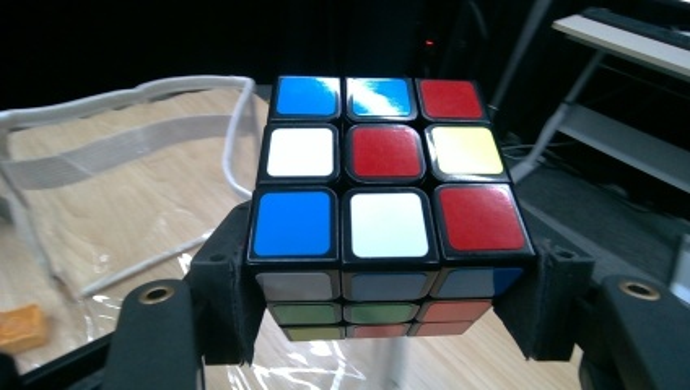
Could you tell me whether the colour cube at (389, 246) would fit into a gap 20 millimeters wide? no
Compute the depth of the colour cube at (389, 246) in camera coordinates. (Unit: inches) roughly 2.7 inches
